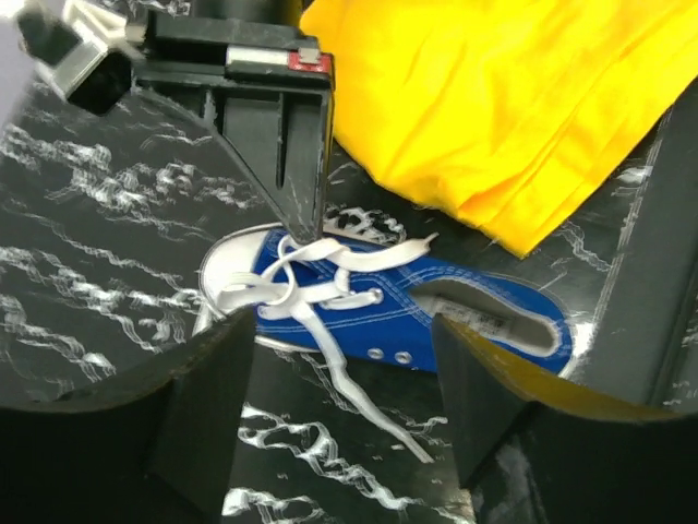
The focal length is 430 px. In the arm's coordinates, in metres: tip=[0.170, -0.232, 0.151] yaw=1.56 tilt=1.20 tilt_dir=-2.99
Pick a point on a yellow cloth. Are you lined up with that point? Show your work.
Yellow cloth: at (491, 111)
Going straight down, the gripper lands at: (412, 349)
Gap right in the image ≈ 0.053 m
Gap up in the image ≈ 0.152 m
Image right, in the arm's axes = (cos(yaw), sin(yaw)) = (cos(1.56), sin(1.56)) = (0.011, 1.000)
Image up, in the arm's axes = (-sin(yaw), cos(yaw)) = (-1.000, 0.011)
Move = gap right * image right + gap up * image up = 0.053 * (0.011, 1.000) + 0.152 * (-1.000, 0.011) = (-0.151, 0.055) m
Target = tip + move = (0.170, -0.232) + (-0.151, 0.055) = (0.019, -0.177) m
Length of the move = sqrt((-0.151)^2 + 0.055^2) = 0.161 m
Lined up (within 0.02 m)? 0.161 >= 0.02, so no
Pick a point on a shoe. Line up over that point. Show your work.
Shoe: at (319, 294)
Going straight down, the gripper lands at: (412, 349)
Gap right in the image ≈ -0.047 m
Gap up in the image ≈ 0.030 m
Image right, in the arm's axes = (cos(yaw), sin(yaw)) = (cos(1.56), sin(1.56)) = (0.011, 1.000)
Image up, in the arm's axes = (-sin(yaw), cos(yaw)) = (-1.000, 0.011)
Move = gap right * image right + gap up * image up = -0.047 * (0.011, 1.000) + 0.030 * (-1.000, 0.011) = (-0.031, -0.047) m
Target = tip + move = (0.170, -0.232) + (-0.031, -0.047) = (0.139, -0.279) m
Length of the move = sqrt((-0.031)^2 + (-0.047)^2) = 0.056 m
Lined up already (within 0.02 m)? 0.056 >= 0.02, so no
